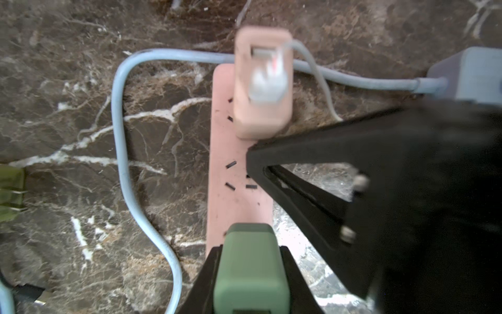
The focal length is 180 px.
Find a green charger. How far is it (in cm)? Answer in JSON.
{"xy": [251, 287], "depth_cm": 5.7}
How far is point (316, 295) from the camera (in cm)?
16.0
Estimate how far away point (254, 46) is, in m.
0.076
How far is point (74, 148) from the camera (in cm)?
15.0
